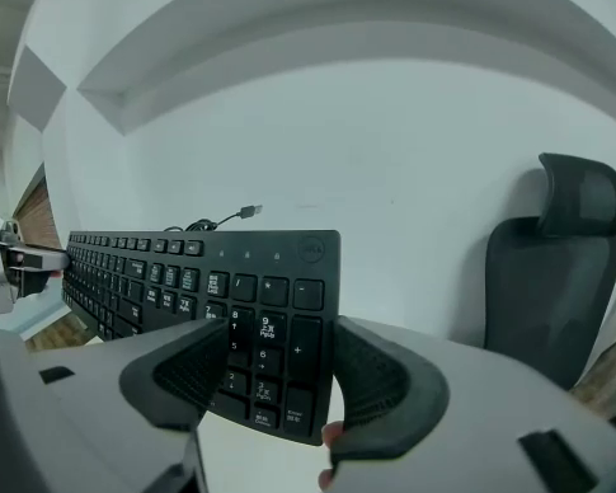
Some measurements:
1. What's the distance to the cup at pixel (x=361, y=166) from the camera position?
Not in frame.
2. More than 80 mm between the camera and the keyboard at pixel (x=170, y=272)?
Yes.
